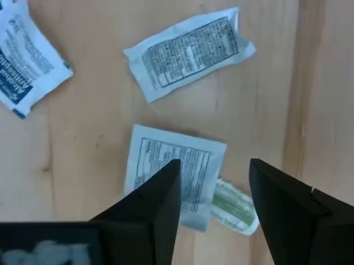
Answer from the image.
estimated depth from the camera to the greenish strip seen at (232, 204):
128 millimetres.
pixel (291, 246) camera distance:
67 millimetres.
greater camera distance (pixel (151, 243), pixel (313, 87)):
Pixel (313, 87).
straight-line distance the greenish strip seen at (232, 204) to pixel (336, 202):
70 millimetres.
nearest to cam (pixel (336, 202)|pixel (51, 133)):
Pixel (336, 202).
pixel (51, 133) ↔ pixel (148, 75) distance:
70 millimetres.
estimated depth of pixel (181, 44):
122 millimetres.
